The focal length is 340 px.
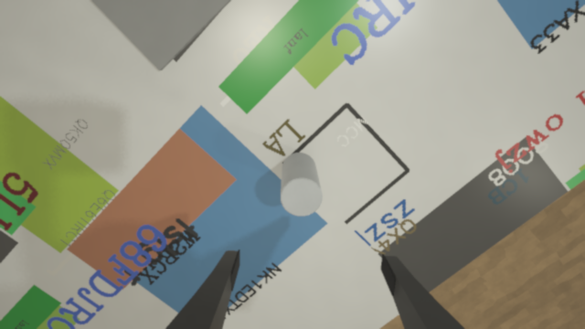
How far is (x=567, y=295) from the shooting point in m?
1.262

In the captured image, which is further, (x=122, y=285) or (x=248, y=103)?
(x=122, y=285)

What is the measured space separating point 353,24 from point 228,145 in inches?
4.98

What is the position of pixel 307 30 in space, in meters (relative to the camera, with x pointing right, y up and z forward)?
(0.011, 0.093, 0.238)

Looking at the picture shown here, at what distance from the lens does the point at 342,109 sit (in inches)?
10.09

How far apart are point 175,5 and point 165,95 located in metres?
0.062

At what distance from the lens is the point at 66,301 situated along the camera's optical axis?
31.0 centimetres

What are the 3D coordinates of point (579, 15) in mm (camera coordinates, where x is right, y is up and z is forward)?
(199, 104, 237)

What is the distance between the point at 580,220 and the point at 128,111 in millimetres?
1446

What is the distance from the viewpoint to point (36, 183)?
0.273 meters

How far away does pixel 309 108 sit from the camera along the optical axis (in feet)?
0.839

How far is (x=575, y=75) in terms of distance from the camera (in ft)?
0.821

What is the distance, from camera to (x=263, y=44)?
241mm

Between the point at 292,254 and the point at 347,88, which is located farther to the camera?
the point at 292,254

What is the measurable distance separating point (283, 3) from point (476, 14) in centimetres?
13.3

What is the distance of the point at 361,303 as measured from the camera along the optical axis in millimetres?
315

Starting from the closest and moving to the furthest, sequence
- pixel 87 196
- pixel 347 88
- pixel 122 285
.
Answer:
pixel 347 88 → pixel 87 196 → pixel 122 285

